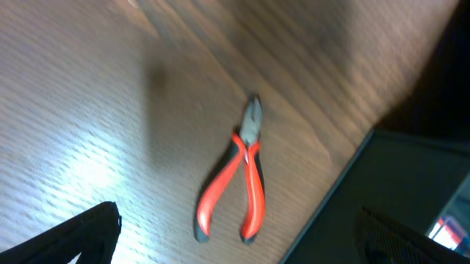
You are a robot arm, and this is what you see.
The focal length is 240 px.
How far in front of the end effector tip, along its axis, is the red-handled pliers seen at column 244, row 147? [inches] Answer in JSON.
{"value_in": 3.0}
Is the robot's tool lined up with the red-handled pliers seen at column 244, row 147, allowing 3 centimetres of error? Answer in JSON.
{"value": true}
